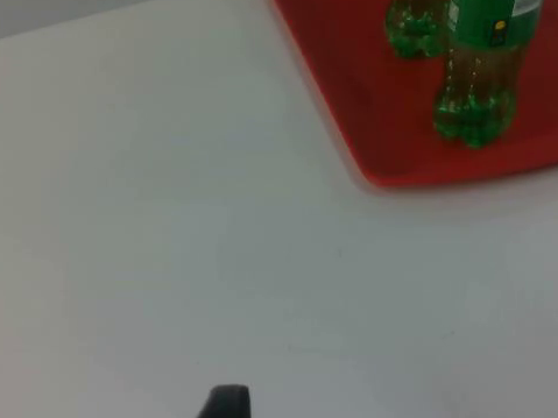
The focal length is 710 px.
In terms of distance to the camera, which is greater: the spot at (203, 73) or the spot at (56, 396)? -> spot at (203, 73)
In terms of distance to the camera, which is greater: the spot at (507, 212) or the spot at (404, 23)? -> spot at (404, 23)
Tell me how far it is between the spot at (404, 23) and the spot at (203, 73). Give it in cm. -> 18.5
